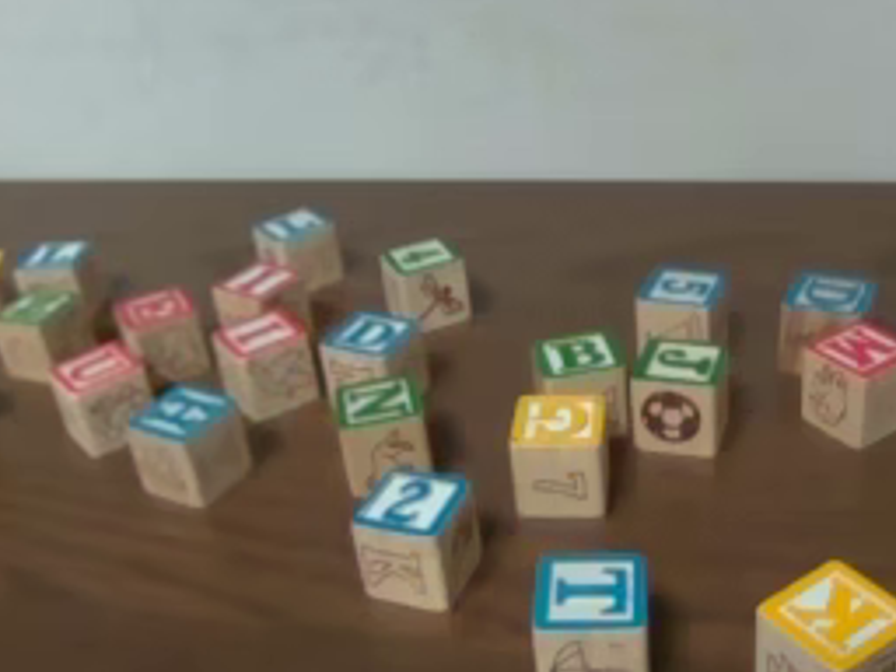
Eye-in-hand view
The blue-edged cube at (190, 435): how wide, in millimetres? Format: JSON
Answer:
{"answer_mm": 44}
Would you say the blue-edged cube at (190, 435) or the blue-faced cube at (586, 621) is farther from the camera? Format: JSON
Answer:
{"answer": "blue-edged cube"}
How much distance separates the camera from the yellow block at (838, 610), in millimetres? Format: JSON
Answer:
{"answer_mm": 295}
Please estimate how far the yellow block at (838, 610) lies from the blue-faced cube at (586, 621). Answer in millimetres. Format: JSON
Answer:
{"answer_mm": 65}
